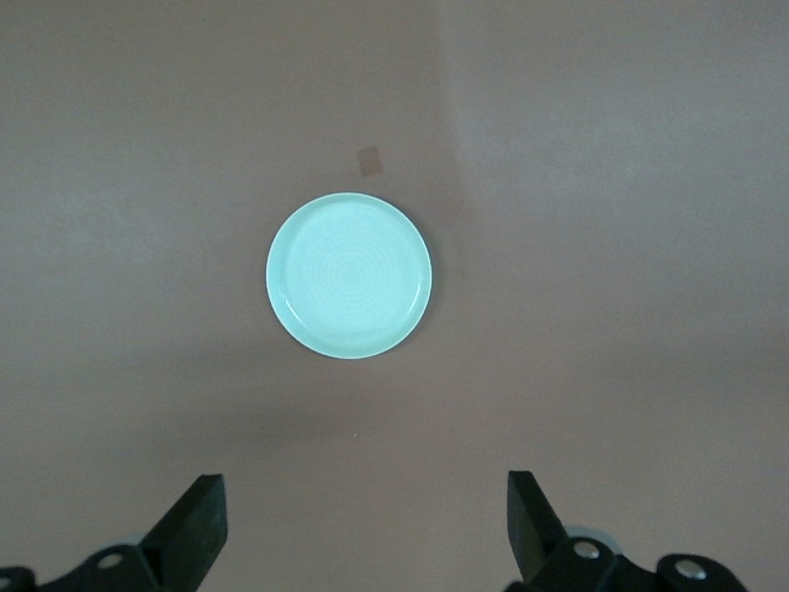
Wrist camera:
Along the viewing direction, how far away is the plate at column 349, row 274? About 0.548 metres.
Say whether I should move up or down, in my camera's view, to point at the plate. Up.
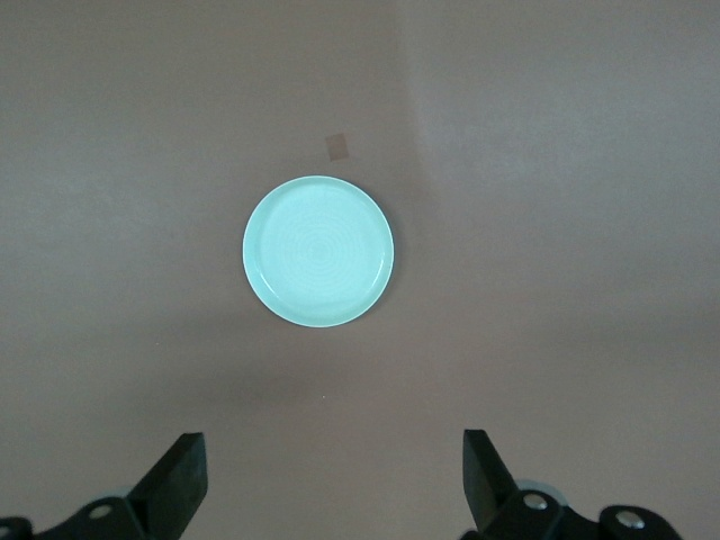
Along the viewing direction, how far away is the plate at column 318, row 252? About 0.548 metres.
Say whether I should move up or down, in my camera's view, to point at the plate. Up.
